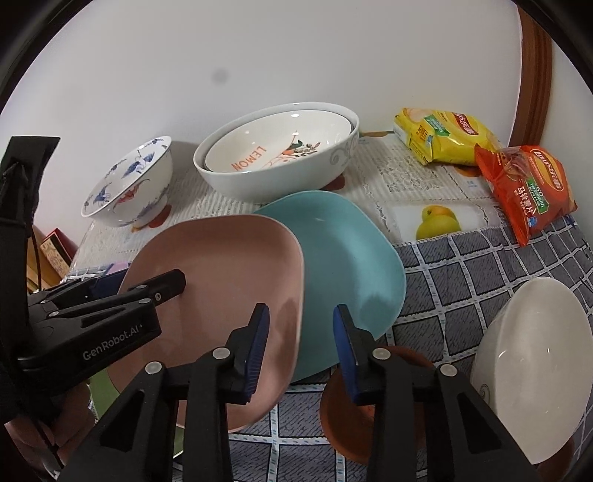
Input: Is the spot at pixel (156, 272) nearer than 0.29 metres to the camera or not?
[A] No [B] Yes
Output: [B]
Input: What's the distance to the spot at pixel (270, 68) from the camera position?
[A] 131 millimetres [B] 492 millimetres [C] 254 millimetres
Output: [C]
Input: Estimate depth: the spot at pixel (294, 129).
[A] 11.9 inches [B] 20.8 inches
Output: [A]
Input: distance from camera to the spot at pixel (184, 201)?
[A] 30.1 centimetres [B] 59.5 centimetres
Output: [A]
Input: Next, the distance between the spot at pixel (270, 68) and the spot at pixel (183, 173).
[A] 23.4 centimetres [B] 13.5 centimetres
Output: [A]
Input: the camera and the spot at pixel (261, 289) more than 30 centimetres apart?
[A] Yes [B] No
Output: [B]
